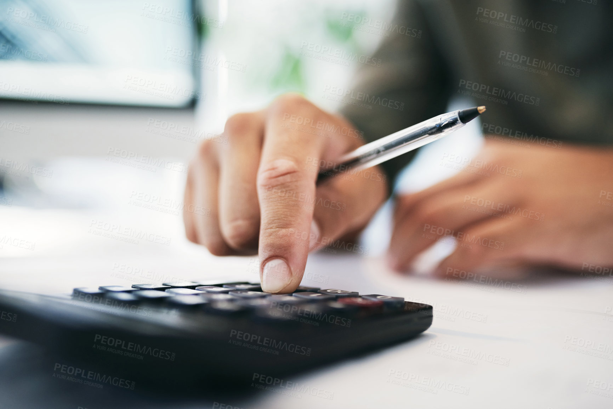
Query: To pick up the pen, how wide is it across in cm?
Result: 0.9 centimeters
Query: How far is the pen from where the picture was taken in cm?
Result: 20.0 centimeters
Query: i need the depth for the calculator button seen at x=313, y=296
[cm]
Result: 17.2 centimeters
Query: How long is the calculator button seen at x=313, y=296 physically in cm?
Result: 1.6 centimeters
